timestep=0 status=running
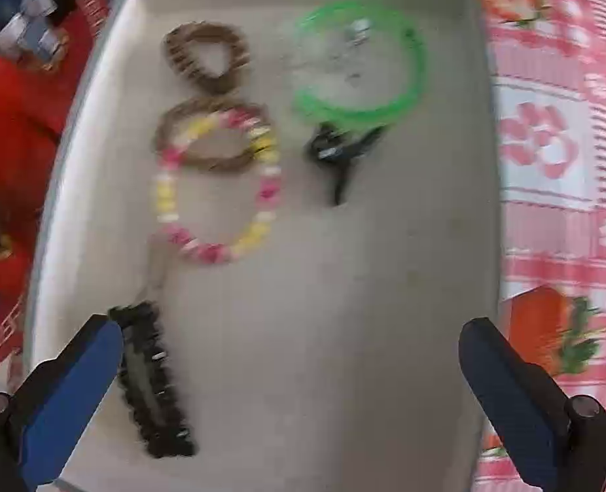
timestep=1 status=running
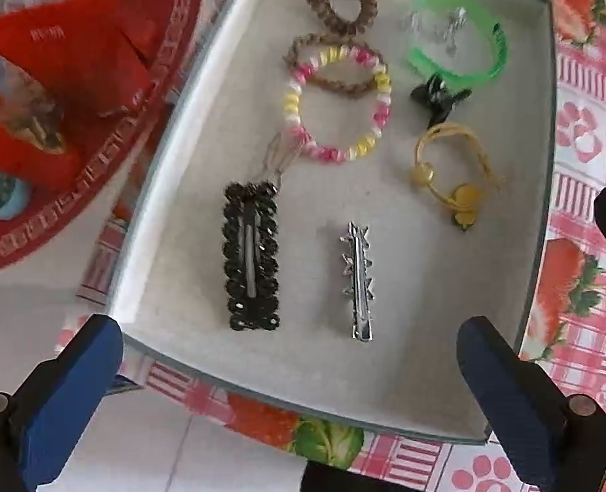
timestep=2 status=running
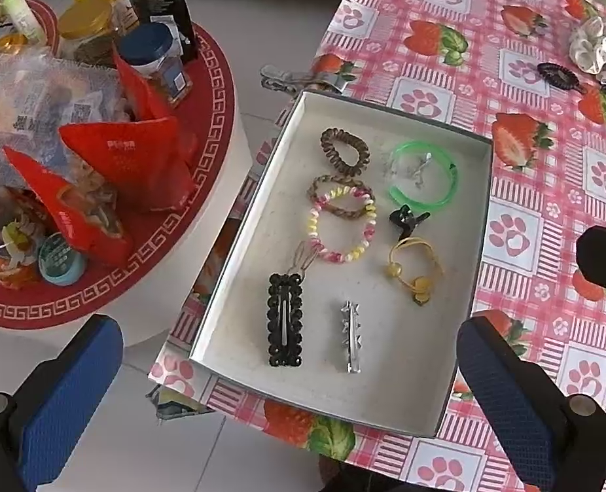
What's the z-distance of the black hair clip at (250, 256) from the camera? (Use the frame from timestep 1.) 212mm
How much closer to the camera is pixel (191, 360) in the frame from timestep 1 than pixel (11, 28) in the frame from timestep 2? 411mm
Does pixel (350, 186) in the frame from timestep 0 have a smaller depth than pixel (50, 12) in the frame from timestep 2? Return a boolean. True
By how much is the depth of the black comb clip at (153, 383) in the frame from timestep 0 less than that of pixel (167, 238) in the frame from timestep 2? 428mm
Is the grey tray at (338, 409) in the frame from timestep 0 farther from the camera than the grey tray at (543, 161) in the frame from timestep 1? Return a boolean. False
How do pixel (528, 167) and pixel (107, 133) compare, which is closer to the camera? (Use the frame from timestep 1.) Pixel (528, 167)
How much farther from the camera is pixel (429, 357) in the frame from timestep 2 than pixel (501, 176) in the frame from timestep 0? 182mm
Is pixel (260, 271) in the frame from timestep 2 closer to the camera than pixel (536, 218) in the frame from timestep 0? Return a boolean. False
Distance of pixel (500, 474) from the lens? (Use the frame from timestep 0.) 167mm
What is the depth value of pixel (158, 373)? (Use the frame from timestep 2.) 322mm
